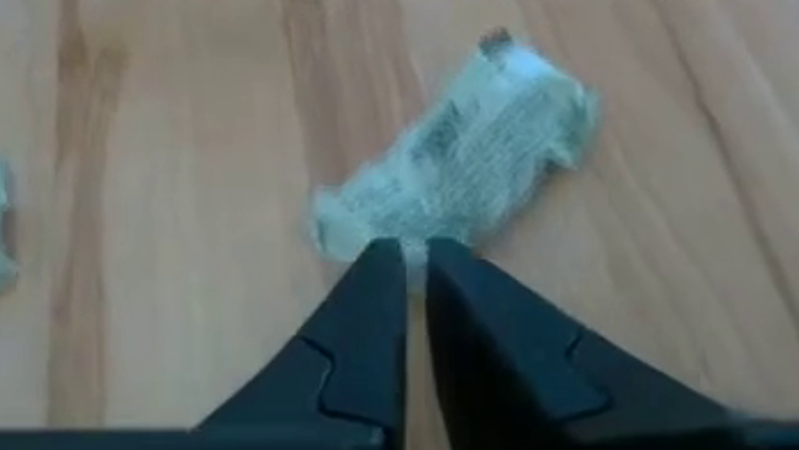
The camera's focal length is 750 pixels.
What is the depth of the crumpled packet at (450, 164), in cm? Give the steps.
Actual span ≈ 2.4 cm
Edges: (412, 124), (504, 221)
Apparent span = √((504 − 412)² + (221 − 124)²) = 134 px
Depth = focal length × actual span / apparent span = 750 × 2.4 / 134 = 13.4 cm
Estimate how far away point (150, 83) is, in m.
0.147
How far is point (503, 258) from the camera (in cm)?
12.2
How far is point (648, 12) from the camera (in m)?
0.143
